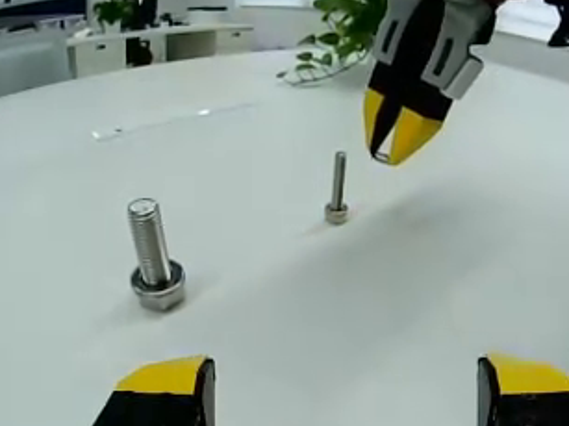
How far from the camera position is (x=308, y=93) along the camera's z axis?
0.76 m

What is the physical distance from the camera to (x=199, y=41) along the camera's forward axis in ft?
11.20

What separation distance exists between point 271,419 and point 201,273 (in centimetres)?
12.6

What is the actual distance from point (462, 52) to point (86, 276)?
297 millimetres

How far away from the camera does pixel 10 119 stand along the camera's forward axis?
0.64m

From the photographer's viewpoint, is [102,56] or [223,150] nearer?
[223,150]

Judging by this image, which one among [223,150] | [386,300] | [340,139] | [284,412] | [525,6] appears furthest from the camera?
[525,6]

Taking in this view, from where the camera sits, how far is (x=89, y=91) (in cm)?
80.1

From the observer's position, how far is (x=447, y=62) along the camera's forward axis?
0.22 meters

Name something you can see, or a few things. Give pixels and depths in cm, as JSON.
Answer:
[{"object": "small bolt", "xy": [336, 189], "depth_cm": 31.9}, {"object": "large bolt", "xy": [156, 256], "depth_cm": 22.5}]

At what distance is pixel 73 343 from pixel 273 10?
440.0 cm

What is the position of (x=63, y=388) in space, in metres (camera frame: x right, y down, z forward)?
(-0.124, 0.096, 0.176)

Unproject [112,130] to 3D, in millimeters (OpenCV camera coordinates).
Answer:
(-265, -120, 548)

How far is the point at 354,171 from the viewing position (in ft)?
1.40

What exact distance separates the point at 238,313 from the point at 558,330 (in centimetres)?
21.4

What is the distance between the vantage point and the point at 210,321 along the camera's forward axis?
0.756 ft

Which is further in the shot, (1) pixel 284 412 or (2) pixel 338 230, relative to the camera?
(2) pixel 338 230

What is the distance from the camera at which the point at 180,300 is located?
0.805 ft
